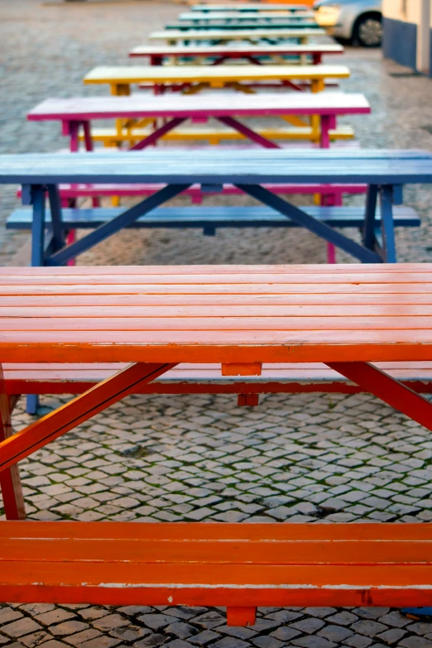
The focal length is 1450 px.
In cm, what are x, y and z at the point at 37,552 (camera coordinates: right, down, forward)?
(-42, 54, 343)

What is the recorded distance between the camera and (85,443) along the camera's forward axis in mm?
6044

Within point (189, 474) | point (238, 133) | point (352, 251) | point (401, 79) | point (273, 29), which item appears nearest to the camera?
point (189, 474)

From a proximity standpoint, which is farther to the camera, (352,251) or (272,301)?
(352,251)

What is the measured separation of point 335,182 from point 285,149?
1166mm

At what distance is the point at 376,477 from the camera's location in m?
5.48

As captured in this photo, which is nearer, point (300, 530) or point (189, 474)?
point (300, 530)

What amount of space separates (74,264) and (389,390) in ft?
17.5

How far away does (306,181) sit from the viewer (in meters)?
6.68

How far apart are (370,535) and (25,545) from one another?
832 millimetres

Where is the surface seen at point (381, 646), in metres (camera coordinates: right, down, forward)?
(0.46, 0.89, 4.01)

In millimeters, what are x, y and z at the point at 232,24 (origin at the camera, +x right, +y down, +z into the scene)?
(206, -3827, 18534)

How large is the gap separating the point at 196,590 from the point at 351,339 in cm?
69

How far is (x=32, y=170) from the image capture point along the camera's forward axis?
6844 mm

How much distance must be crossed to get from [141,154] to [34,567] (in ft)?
14.7

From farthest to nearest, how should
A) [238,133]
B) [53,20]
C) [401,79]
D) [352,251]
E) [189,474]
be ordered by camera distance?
[53,20], [401,79], [238,133], [352,251], [189,474]

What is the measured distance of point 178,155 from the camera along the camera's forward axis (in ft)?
24.8

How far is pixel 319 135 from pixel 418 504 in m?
6.84

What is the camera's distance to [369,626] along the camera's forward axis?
417 cm

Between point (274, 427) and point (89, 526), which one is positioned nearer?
point (89, 526)

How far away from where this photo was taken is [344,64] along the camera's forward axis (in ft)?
80.8

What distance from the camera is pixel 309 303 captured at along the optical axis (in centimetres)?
388

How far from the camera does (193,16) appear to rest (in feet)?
64.7
